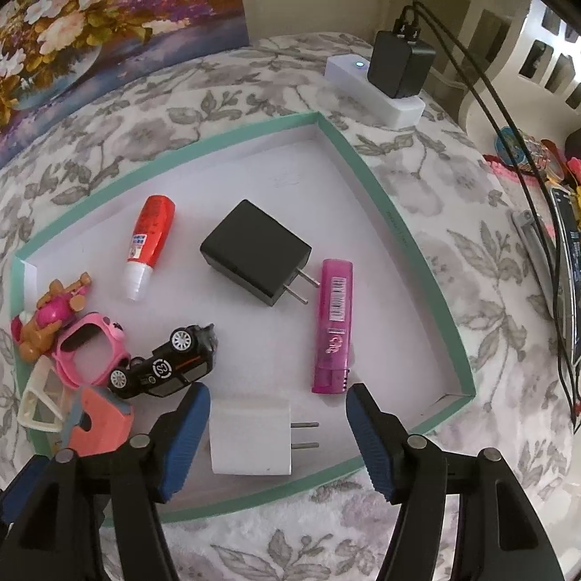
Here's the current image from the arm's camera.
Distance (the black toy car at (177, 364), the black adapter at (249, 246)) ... 7 centimeters
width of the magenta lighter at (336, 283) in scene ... 2 centimeters
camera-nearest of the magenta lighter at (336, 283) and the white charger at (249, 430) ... The white charger
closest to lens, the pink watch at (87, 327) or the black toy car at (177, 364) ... The black toy car
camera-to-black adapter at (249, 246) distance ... 15 centimeters
